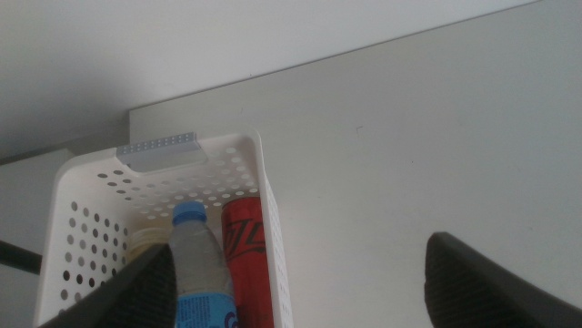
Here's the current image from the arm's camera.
How far to go forward till I'm level with the slim red can at 246,255?
Answer:
It's 22.3 centimetres.
Give the horizontal offset in the image from the fingertips to the slim red can at 246,255.
Answer:
That's 4.5 centimetres left.
